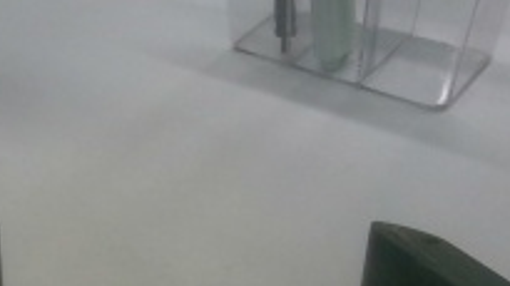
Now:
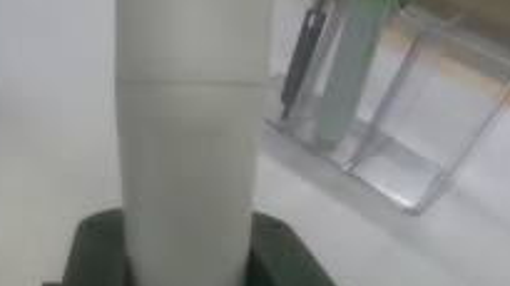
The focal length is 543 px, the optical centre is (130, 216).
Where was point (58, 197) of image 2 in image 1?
[63, 189]
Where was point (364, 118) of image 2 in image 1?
[361, 20]
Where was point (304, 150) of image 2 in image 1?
[311, 77]
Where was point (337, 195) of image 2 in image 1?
[350, 113]
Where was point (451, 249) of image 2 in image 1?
[489, 138]
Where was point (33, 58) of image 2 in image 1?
[35, 65]
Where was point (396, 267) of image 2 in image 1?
[421, 172]
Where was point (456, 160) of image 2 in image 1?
[464, 39]
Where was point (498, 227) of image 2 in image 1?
out of view
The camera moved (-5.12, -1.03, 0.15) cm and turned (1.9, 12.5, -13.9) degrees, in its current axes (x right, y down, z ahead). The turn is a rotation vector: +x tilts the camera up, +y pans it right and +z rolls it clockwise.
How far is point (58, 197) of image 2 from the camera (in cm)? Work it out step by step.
Match in image 1: (63, 189)
Lens distortion: small
With the camera's turn undone = (63, 189) rotated by (-1.9, -12.5, 13.9) degrees = (-54, 175)
Shift in x = -54 - 58 = -112 px
Pixels from centre = -54 - 130 = -184 px
Depth = (focal length × move right - pixels from centre × move ahead) / shift = (543 × (-5.12) - (-184) × 0.15) / (-112) = (-2780.16 - (-27.6)) / (-112) = -2752.56 / (-112) = 24.6 cm
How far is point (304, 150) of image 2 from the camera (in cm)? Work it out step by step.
Match in image 1: (311, 77)
Lens distortion: small
With the camera's turn undone = (311, 77) rotated by (-1.9, -12.5, 13.9) degrees = (211, 133)
Shift in x = 211 - 304 = -93 px
Pixels from centre = 211 - 130 = 81 px
Depth = (focal length × move right - pixels from centre × move ahead) / shift = (543 × (-5.12) - 81 × 0.15) / (-93) = (-2780.16 - 12.15) / (-93) = -2792.31 / (-93) = 30.0 cm
